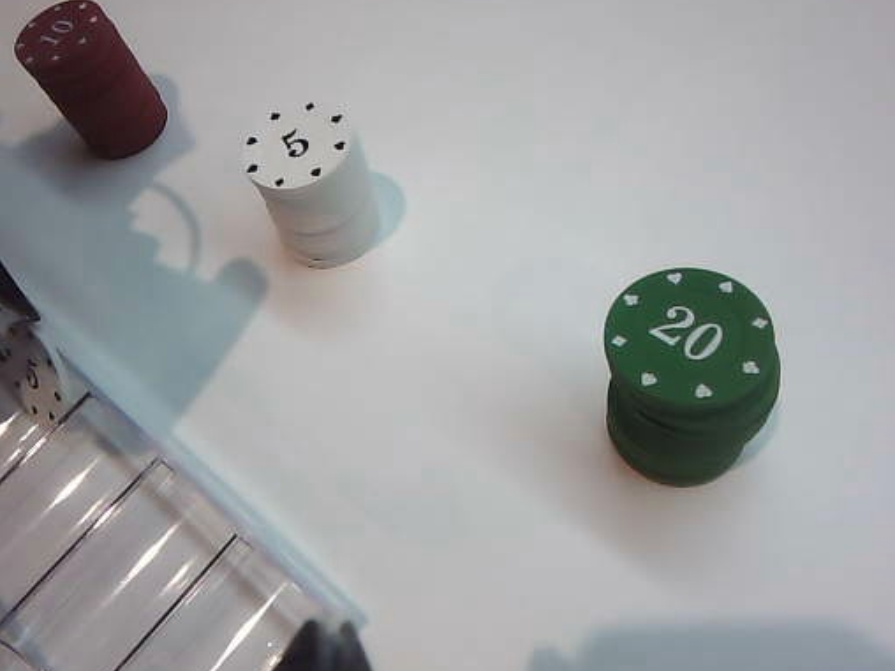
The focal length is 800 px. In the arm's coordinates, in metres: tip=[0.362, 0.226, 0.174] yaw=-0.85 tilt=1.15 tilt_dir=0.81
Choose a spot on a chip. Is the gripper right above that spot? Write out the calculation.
Chip: at (43, 386)
Spot straight below the gripper: below the picture
Offset right in the picture ≈ -0.150 m
Offset up in the picture ≈ 0.114 m
Picture right, in the arm's axes = (cos(yaw), sin(yaw)) = (cos(-0.85), sin(-0.85)) = (0.660, -0.751)
Picture up, in the arm's axes = (-sin(yaw), cos(yaw)) = (0.751, 0.660)
Move = offset right × picture right + offset up × picture up = -0.150 × (0.660, -0.751) + 0.114 × (0.751, 0.660) = (-0.013, 0.188) m
New position = tip + move = (0.362, 0.226) + (-0.013, 0.188) = (0.349, 0.414) m
Distance to move = √((-0.013)² + 0.188²) = 0.188 m
Lined up (within 0.02 m)? 0.188 ≥ 0.02, so no
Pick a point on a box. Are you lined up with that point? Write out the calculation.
Box: at (94, 562)
Spot straight below the gripper: below the picture
Offset right in the picture ≈ -0.123 m
Offset up in the picture ≈ 0.054 m
Picture right, in the arm's axes = (cos(yaw), sin(yaw)) = (cos(-0.85), sin(-0.85)) = (0.660, -0.751)
Picture up, in the arm's axes = (-sin(yaw), cos(yaw)) = (0.751, 0.660)
Move = offset right × picture right + offset up × picture up = -0.123 × (0.660, -0.751) + 0.054 × (0.751, 0.660) = (-0.041, 0.128) m
New position = tip + move = (0.362, 0.226) + (-0.041, 0.128) = (0.321, 0.354) m
Distance to move = √((-0.041)² + 0.128²) = 0.134 m
Lined up (within 0.02 m)? 0.134 ≥ 0.02, so no
